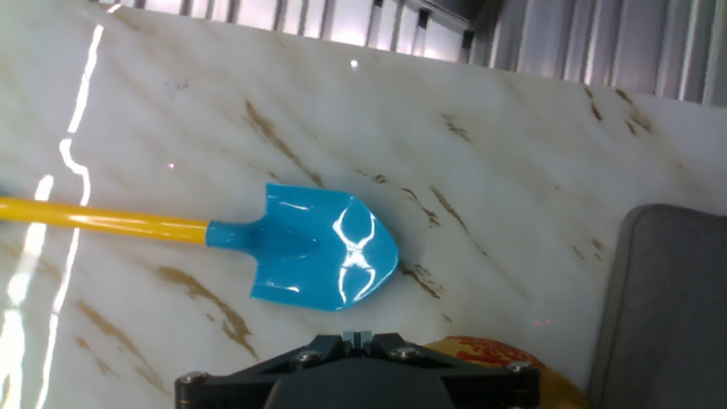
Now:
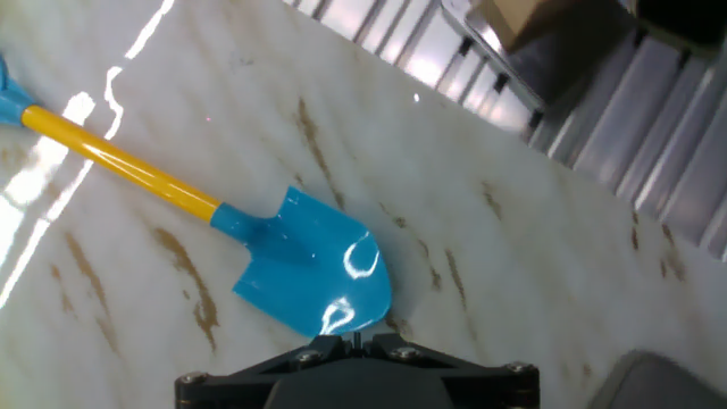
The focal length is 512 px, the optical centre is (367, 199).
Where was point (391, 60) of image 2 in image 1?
[315, 34]
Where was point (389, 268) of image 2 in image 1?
[385, 224]
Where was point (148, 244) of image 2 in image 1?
[158, 286]
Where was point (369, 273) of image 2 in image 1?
[371, 236]
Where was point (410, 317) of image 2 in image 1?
[421, 260]
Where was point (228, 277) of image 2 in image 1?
[243, 286]
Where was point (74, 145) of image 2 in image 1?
[56, 221]
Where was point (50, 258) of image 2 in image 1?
[73, 332]
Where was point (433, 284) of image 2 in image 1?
[431, 223]
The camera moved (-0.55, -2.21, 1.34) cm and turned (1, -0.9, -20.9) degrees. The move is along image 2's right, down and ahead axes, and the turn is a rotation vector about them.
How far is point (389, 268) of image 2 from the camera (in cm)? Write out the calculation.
Match in image 1: (385, 224)
Lens distortion: small
With the camera's turn undone = (385, 224) rotated by (-1, 0.9, 20.9) degrees = (381, 239)
Shift in y = 239 - 268 = -29 px
Pixels from centre = 239 - 199 = 40 px
Depth = (focal length * move down - pixels from centre * move ahead) / shift = (512 * (-2.21) - 40 * 1.34) / (-29) = (-1131.52 - 53.6) / (-29) = -1185.12 / (-29) = 40.9 cm
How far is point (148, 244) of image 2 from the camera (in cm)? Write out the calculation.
Match in image 1: (158, 286)
Lens distortion: small
With the camera's turn undone = (158, 286) rotated by (-1, 0.9, 20.9) degrees = (148, 216)
Shift in y = 216 - 244 = -28 px
Pixels from centre = 216 - 199 = 17 px
Depth = (focal length * move down - pixels from centre * move ahead) / shift = (512 * (-2.21) - 17 * 1.34) / (-28) = (-1131.52 - 22.78) / (-28) = -1154.3 / (-28) = 41.2 cm
